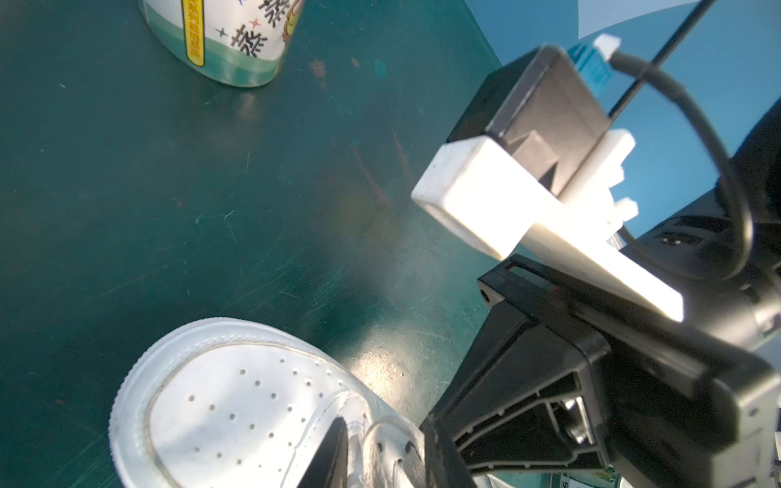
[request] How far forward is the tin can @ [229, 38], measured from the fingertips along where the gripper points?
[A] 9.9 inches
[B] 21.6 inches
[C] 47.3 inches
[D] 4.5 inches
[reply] [D]
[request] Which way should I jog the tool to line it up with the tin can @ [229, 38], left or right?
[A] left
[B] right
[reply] [A]
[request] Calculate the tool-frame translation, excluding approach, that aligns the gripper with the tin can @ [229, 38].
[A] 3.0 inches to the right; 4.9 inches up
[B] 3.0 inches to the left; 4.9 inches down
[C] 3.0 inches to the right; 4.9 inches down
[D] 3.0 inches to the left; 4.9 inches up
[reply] [D]
